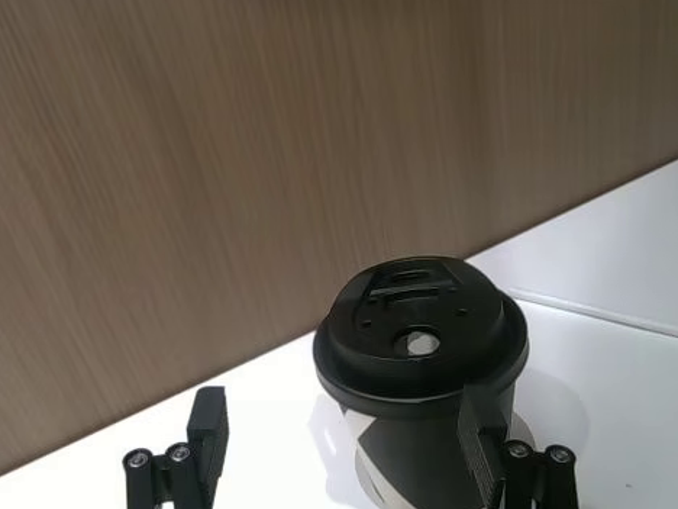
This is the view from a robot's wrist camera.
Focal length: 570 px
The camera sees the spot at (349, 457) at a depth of 31 cm.
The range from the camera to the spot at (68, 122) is 31 cm.
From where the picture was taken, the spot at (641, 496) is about 25 cm away.
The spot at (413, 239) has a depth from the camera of 45 cm.
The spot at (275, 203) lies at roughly 38 cm from the camera.
